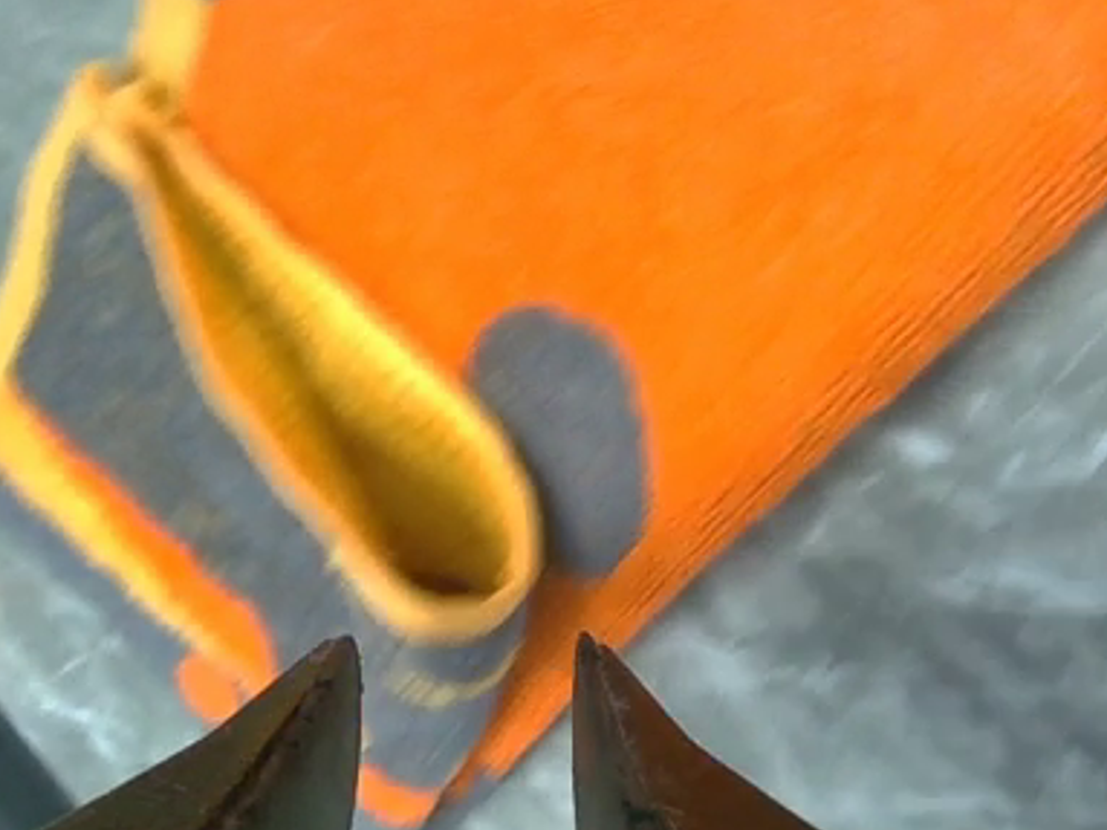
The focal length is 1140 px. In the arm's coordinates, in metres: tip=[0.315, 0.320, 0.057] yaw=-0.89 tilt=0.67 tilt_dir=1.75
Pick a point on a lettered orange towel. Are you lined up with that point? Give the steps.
Lettered orange towel: at (527, 183)
Going straight down, the gripper lands at: (591, 555)
Gap right in the image ≈ -0.013 m
Gap up in the image ≈ 0.053 m
Image right, in the arm's axes = (cos(yaw), sin(yaw)) = (cos(-0.89), sin(-0.89)) = (0.629, -0.777)
Image up, in the arm's axes = (-sin(yaw), cos(yaw)) = (0.777, 0.629)
Move = gap right * image right + gap up * image up = -0.013 * (0.629, -0.777) + 0.053 * (0.777, 0.629) = (0.033, 0.043) m
Target = tip + move = (0.315, 0.320) + (0.033, 0.043) = (0.348, 0.363) m
Length of the move = sqrt(0.033^2 + 0.043^2) = 0.054 m
Lined up (within 0.02 m)? 0.054 >= 0.02, so no
